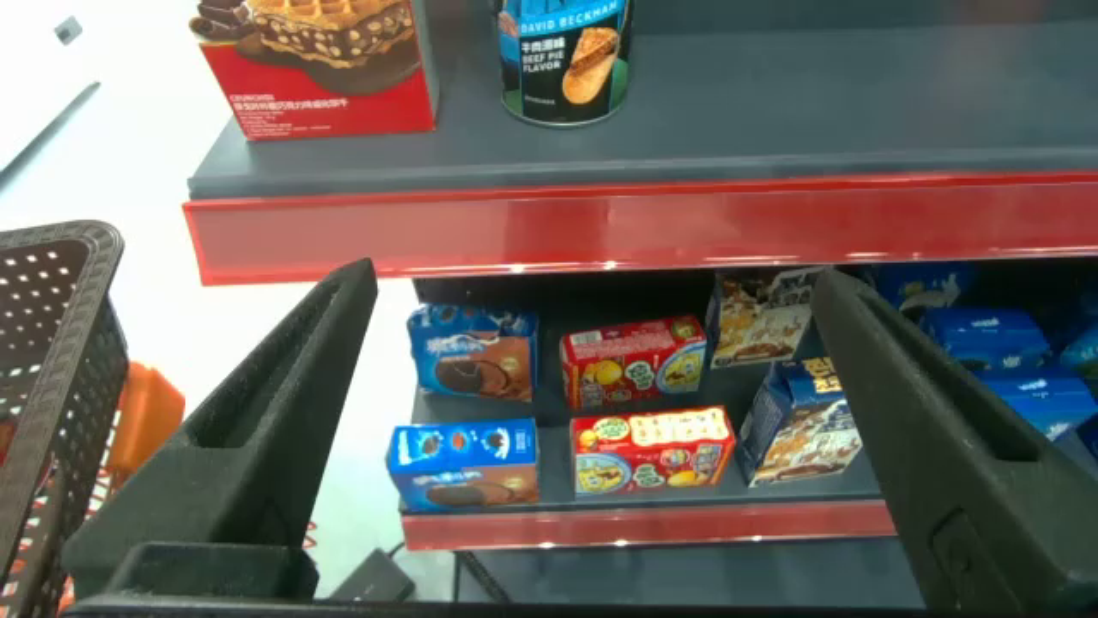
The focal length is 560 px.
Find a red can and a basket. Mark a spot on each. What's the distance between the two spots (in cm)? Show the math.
Red can: pixel (630, 361), depth ~ 58.3 cm
Basket: pixel (62, 344), depth ~ 25.6 cm
Gap across the image ~ 31.2 cm
Depth gap = 58.3 - 25.6 = 32.7 cm
Total distance = sqrt(gap across the image**2 + depth gap**2) = sqrt(31.2**2 + 32.7**2) = 45.2 cm
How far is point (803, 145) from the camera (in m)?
0.255
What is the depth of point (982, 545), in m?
0.076
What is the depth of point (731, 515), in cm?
55.9
